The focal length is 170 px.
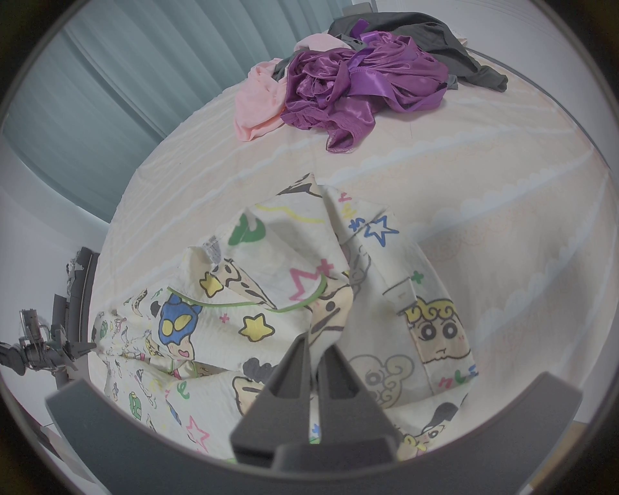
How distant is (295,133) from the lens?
0.642 ft

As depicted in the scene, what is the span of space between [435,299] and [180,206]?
13.44 inches

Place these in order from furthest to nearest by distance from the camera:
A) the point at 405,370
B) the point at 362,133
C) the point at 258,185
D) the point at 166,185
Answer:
the point at 166,185
the point at 258,185
the point at 362,133
the point at 405,370

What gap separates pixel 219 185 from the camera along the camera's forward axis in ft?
0.681

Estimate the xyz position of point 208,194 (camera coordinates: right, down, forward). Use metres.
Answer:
(-0.142, -0.076, 0.209)

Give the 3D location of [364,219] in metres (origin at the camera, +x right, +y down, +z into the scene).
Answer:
(0.040, -0.020, 0.115)

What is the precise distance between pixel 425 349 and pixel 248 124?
331mm

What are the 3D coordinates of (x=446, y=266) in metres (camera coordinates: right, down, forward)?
(0.091, 0.012, 0.091)

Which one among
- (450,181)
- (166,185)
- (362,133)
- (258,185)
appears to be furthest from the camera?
(166,185)

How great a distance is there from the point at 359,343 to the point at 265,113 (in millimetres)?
300

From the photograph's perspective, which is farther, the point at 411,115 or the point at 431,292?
the point at 411,115

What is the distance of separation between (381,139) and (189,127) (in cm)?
80.9

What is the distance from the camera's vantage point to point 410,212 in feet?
0.368

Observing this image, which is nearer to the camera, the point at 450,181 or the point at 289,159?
the point at 450,181

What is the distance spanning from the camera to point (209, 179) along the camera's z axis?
227 mm

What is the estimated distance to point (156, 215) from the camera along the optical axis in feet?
0.876

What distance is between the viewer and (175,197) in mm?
257

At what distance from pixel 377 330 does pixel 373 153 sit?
15.3 cm

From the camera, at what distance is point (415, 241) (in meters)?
0.104

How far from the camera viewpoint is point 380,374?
3.21 inches

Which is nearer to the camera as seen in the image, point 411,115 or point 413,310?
point 413,310

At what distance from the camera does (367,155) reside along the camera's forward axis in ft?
0.474

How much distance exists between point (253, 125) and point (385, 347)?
30.9 centimetres
